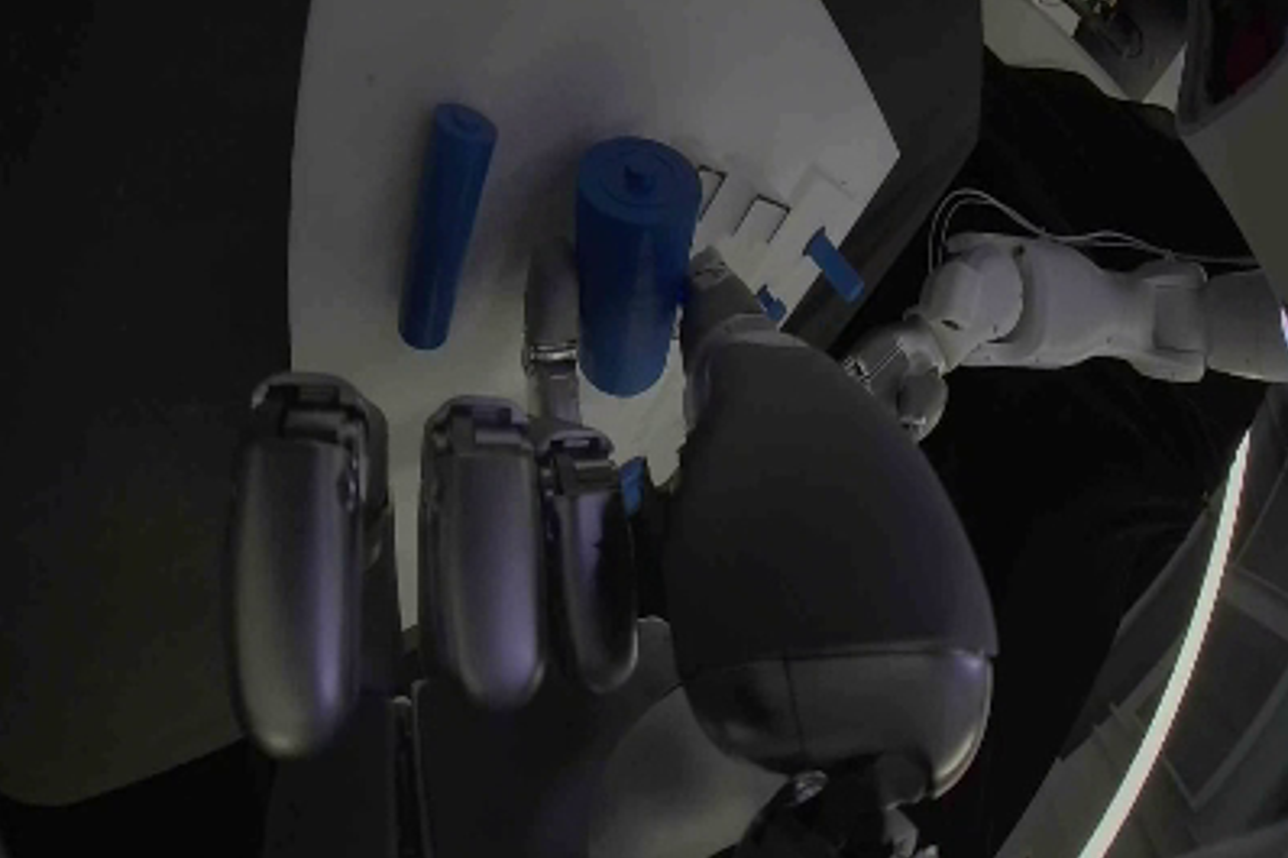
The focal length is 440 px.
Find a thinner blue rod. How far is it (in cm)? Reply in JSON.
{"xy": [441, 221], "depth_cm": 8.8}
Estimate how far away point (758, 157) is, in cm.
18.0
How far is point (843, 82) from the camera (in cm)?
18.7
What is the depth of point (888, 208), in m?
0.408
